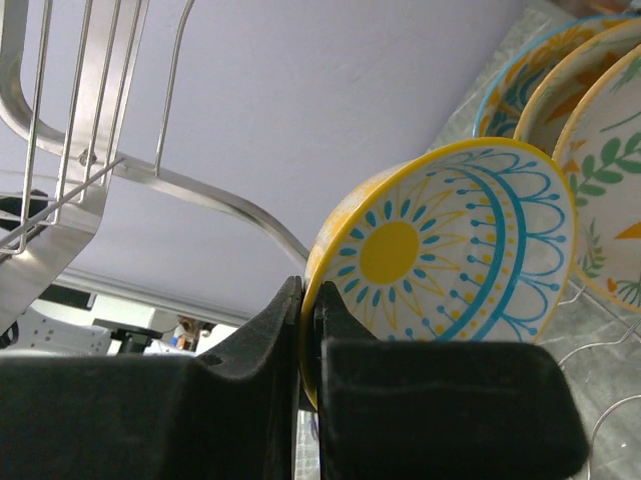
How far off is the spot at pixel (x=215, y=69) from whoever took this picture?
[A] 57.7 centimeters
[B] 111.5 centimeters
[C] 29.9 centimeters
A
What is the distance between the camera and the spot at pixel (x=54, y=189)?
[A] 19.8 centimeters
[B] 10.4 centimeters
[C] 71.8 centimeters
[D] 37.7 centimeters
C
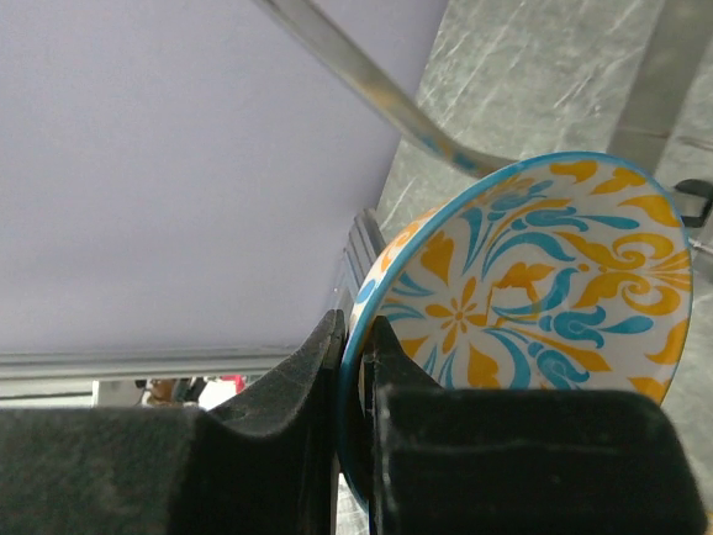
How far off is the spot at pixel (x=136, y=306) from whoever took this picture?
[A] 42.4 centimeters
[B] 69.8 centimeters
B
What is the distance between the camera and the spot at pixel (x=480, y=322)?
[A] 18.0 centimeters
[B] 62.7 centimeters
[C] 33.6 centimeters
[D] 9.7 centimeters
A
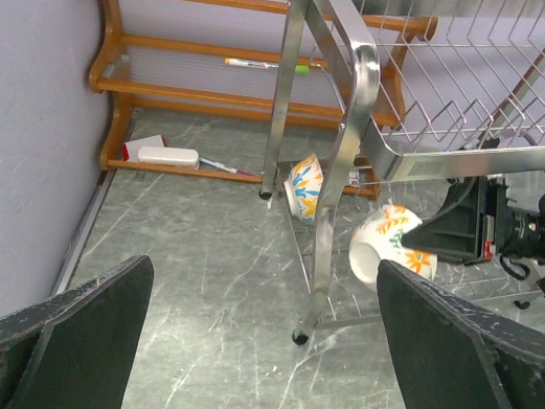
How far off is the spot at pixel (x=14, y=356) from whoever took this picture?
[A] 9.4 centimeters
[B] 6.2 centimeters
B
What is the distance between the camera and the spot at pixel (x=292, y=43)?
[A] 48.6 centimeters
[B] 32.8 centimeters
A
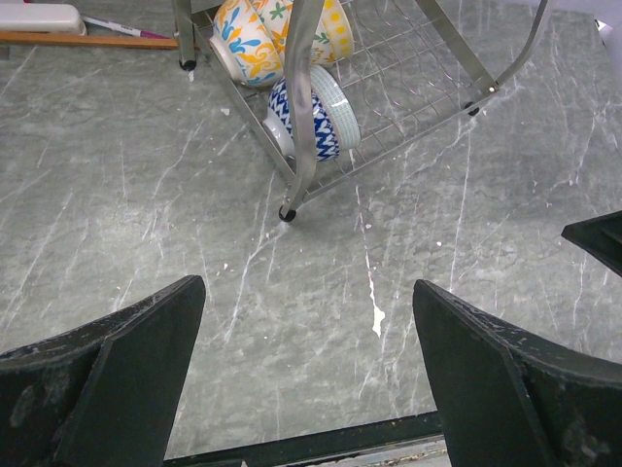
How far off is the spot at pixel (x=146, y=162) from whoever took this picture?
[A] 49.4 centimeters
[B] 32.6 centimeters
A
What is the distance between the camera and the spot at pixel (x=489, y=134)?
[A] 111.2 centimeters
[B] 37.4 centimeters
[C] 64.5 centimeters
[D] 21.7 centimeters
C
